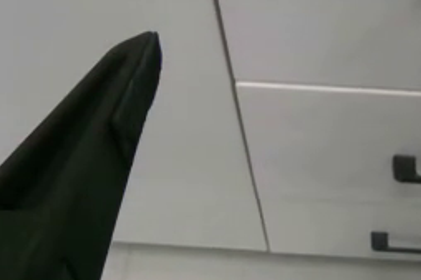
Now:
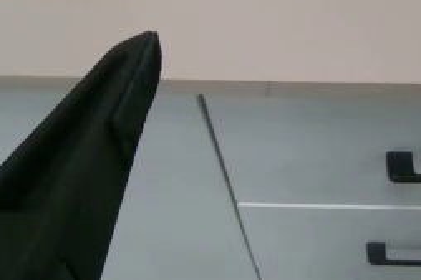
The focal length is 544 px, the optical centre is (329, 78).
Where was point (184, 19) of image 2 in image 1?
out of view
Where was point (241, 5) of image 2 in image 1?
out of view
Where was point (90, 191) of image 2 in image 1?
on the gripper
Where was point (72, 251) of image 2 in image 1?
on the gripper
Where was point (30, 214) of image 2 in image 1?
on the gripper
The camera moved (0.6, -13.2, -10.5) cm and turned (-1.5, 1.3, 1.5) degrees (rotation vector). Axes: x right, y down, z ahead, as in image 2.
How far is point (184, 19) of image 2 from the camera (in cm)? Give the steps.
Same point in image 1: out of view, so can't triangulate
Estimated depth ~ 35.7 cm
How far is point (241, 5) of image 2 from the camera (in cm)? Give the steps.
Same point in image 1: out of view, so can't triangulate
Estimated depth ~ 36.4 cm
